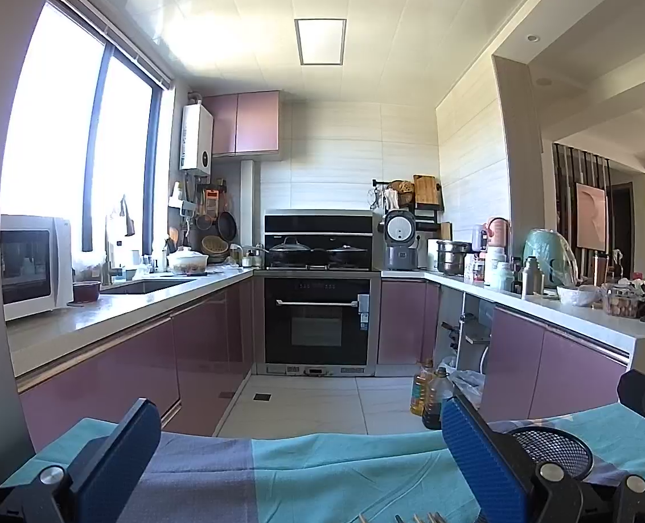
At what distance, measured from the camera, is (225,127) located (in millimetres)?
2698

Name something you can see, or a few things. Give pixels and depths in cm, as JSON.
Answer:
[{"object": "oven", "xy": [317, 321], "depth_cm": 247.6}, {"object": "cup", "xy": [553, 452], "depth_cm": 20.1}]

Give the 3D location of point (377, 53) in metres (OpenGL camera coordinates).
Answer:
(0.396, 1.447, -2.100)

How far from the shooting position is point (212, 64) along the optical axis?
2.178 m

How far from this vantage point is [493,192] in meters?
1.980

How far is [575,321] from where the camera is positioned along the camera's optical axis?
793mm

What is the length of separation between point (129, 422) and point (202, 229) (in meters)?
2.851

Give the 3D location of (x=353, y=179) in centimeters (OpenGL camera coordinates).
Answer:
(27.1, 70.9, -295.3)

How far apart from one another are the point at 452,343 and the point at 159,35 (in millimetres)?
2599

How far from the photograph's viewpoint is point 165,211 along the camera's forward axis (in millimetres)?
2267

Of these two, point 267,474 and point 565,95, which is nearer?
point 267,474

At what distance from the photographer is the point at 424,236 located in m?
2.920

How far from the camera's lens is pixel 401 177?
9.662 feet

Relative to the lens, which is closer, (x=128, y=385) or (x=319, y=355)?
(x=128, y=385)

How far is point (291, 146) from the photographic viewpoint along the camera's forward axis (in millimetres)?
2954

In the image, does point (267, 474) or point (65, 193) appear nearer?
point (267, 474)

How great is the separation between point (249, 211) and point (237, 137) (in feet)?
2.105

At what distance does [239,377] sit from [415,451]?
1938 millimetres
